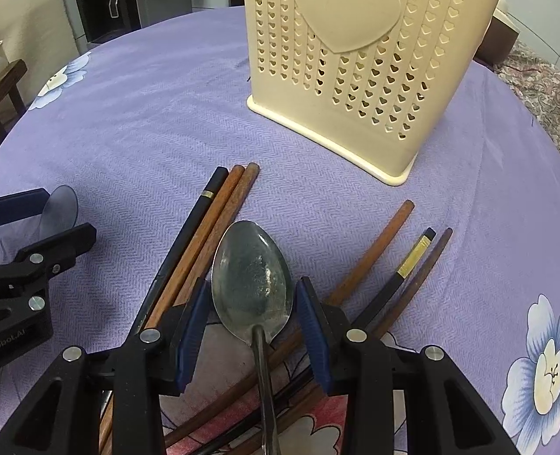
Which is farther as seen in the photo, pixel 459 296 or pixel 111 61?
pixel 111 61

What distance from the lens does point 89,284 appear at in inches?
4.62

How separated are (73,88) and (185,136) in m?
0.189

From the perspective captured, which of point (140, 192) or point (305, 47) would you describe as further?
point (140, 192)

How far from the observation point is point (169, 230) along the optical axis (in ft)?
0.453

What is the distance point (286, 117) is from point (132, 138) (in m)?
0.114

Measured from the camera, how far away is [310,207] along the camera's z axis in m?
0.153

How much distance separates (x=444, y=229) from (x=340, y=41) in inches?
5.06

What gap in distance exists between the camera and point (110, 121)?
179 millimetres

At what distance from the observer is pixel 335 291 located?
127mm

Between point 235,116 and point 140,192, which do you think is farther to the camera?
point 235,116

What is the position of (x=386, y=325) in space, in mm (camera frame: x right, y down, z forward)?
(53, 48, 120)

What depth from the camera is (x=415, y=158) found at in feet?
0.595

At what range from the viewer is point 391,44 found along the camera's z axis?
0.098 meters

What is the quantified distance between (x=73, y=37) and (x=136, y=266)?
3.482ft

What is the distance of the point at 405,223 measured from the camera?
153 mm

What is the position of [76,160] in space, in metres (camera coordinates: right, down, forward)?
(-0.153, -0.050, 0.157)
